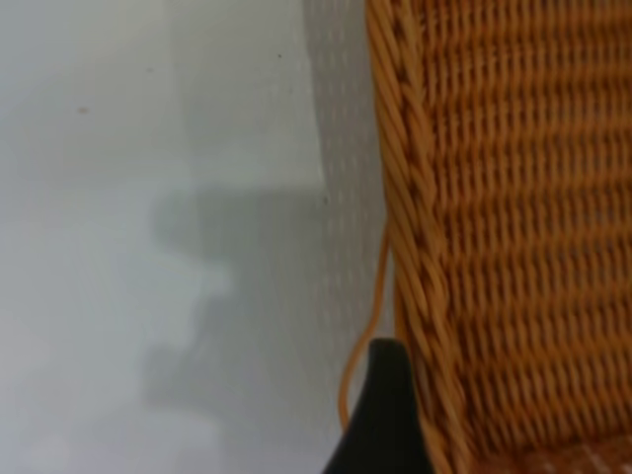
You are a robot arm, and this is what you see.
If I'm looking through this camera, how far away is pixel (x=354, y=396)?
27.6 cm

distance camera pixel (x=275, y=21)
28.6 cm

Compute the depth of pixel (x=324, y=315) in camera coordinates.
27.5 cm

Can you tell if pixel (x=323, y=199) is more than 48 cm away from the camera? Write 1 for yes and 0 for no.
0

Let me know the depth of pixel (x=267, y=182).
27.9 cm

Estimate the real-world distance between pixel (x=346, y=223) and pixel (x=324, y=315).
4.4 cm

